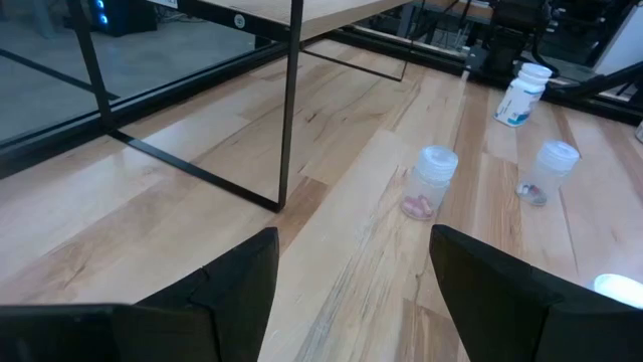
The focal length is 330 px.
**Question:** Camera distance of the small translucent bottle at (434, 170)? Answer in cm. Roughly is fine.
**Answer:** 27

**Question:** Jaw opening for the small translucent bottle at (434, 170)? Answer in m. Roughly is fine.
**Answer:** 0.03

